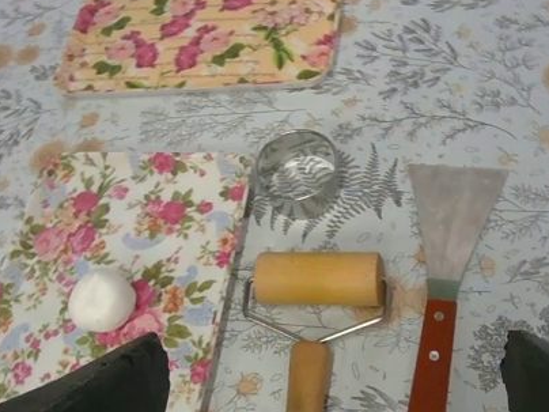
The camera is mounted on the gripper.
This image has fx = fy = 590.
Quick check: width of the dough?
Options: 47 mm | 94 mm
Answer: 47 mm
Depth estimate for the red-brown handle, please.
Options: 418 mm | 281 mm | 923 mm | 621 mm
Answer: 418 mm
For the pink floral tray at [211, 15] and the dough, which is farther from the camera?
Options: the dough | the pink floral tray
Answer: the pink floral tray
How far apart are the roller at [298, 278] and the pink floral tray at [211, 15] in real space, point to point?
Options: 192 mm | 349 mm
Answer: 349 mm
